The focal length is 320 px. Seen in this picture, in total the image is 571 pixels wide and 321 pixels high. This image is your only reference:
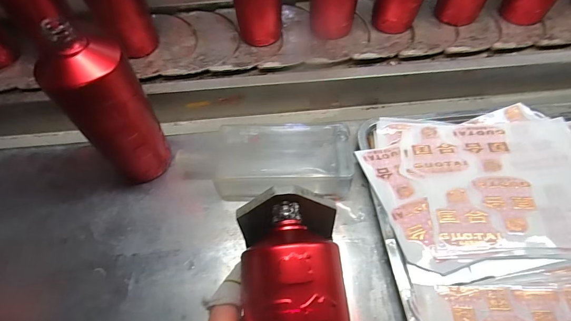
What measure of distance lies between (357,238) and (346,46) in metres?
0.333

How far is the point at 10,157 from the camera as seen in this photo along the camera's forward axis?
0.488 meters

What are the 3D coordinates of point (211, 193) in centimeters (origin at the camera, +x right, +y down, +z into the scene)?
(-9.9, 4.4, 42.2)

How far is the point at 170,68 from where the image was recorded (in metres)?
0.530

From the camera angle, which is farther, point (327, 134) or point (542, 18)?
point (542, 18)

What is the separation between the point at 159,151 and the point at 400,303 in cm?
34.6

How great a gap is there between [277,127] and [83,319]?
1.023ft

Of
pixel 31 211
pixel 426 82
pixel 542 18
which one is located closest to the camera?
pixel 31 211

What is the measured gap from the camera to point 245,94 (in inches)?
19.49

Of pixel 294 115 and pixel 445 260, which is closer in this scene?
pixel 445 260

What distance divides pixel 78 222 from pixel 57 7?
1.138 feet

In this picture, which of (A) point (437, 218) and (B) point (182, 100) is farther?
(B) point (182, 100)

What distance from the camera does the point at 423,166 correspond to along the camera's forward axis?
0.429m

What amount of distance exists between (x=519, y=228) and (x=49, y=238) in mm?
578

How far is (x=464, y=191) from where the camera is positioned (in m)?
0.405

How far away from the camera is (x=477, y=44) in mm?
528

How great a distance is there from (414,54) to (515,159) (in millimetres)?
221

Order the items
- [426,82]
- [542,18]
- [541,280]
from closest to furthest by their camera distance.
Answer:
[541,280]
[426,82]
[542,18]

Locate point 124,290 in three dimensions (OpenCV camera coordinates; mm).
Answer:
(-182, 147, 359)

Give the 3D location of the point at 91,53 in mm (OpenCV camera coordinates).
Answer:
(-189, -104, 310)

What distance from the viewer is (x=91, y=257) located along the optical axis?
384 millimetres

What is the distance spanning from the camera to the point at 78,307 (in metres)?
0.351

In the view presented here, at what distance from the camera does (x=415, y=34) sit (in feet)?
1.832
